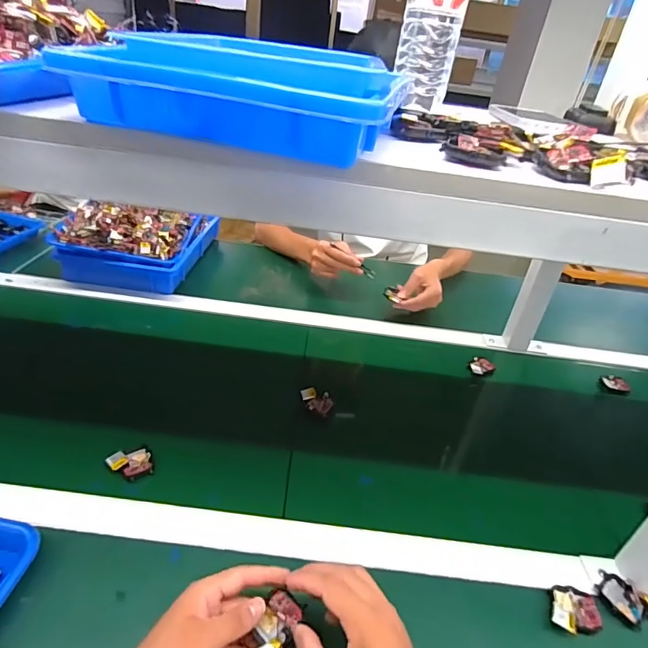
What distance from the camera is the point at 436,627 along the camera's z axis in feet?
1.56

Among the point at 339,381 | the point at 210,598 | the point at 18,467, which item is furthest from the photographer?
the point at 339,381

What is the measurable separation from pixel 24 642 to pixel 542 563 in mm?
520

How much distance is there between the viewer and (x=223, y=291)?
906 mm

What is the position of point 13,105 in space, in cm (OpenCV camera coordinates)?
(-21.6, -15.4, 29.8)

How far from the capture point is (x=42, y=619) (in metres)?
0.42

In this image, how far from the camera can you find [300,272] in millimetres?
1009

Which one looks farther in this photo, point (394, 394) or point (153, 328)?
point (394, 394)

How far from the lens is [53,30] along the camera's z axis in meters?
0.33

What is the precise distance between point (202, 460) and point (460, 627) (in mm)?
338

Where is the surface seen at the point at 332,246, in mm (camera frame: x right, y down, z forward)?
(18, -158, 871)

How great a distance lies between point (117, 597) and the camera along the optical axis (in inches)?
17.66

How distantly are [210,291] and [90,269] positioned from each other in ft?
0.73

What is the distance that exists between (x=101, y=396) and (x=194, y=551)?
59.9 cm

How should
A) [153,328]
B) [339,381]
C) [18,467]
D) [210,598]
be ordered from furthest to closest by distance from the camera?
[339,381] > [153,328] > [18,467] > [210,598]

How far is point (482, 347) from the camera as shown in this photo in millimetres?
850

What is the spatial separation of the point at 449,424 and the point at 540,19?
2081mm

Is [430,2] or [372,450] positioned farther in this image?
[372,450]

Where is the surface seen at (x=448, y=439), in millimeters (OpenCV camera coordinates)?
(350, 315, 1272)

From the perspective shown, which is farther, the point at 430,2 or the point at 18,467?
the point at 18,467

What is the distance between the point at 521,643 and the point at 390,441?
86.4cm

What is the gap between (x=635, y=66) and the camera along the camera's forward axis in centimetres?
58.3

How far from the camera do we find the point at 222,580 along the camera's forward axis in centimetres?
40.2
